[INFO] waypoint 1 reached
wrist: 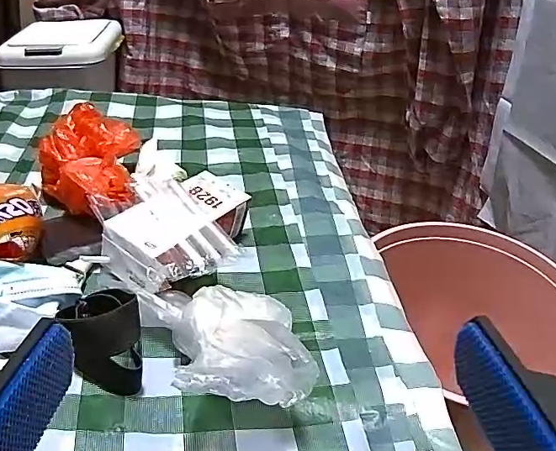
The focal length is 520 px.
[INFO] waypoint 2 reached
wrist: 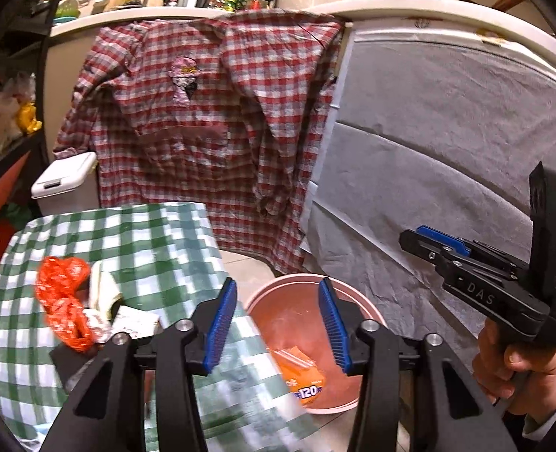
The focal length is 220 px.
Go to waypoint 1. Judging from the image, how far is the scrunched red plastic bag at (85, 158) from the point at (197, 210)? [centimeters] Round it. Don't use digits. twelve centimetres
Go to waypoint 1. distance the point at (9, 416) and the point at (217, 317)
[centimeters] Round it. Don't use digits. twenty centimetres
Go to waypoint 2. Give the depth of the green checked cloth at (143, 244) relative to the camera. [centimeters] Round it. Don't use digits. thirty-three centimetres
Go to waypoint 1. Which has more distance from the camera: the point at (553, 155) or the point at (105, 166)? the point at (553, 155)
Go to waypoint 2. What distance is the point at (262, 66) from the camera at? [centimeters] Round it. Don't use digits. forty-three centimetres
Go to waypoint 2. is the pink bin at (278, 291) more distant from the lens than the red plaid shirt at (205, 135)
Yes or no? no
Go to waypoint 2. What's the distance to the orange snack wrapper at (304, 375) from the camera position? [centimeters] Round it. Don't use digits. forty-one centimetres
